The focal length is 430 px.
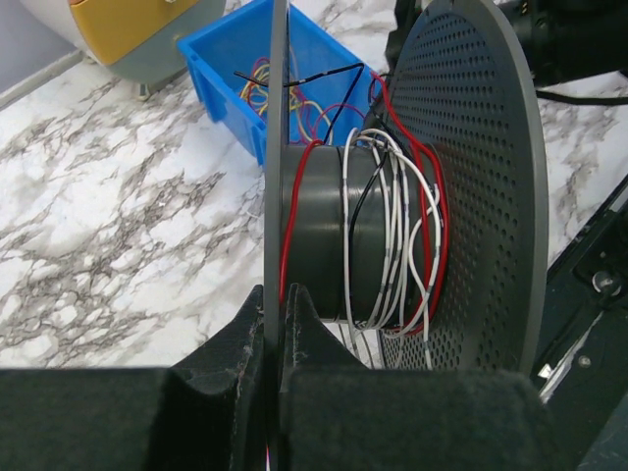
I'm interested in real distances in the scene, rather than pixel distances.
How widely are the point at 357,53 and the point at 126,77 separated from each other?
339 millimetres

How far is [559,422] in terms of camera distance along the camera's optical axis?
0.431m

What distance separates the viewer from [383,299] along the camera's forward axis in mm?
158

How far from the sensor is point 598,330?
47.1cm

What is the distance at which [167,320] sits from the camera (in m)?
0.478

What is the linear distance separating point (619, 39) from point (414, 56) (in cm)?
12.7

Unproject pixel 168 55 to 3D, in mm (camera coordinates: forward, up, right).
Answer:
(582, 249, -202)

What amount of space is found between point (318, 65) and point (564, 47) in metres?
0.363

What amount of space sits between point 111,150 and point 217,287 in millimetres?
260

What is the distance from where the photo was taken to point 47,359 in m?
0.458

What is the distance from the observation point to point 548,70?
0.252m

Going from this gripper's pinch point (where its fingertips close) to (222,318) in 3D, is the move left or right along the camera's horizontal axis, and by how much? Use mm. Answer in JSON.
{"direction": "left", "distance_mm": 93}

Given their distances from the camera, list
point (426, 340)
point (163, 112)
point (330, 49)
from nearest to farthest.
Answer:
1. point (426, 340)
2. point (330, 49)
3. point (163, 112)

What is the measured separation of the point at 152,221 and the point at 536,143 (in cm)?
50.0

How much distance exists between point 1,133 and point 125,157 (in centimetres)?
19.6

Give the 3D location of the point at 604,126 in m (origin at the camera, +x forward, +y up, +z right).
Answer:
(0.596, 0.151, 0.402)

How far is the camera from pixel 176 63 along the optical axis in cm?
60.3

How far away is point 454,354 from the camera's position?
0.144 m

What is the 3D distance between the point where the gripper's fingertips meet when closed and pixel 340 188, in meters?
0.044

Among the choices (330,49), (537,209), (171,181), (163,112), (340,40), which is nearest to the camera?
(537,209)

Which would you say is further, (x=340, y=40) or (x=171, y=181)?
(x=340, y=40)

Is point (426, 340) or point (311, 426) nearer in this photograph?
point (311, 426)

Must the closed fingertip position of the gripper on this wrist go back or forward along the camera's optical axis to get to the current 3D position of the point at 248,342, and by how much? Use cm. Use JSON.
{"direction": "back", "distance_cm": 5.8}

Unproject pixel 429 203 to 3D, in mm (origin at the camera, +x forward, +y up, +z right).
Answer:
(150, 11, 40)

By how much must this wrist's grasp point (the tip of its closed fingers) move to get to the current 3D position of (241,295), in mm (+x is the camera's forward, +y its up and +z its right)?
(341, -49, -72)

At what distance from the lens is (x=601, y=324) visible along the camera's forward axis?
0.474 meters

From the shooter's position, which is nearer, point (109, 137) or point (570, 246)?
point (570, 246)
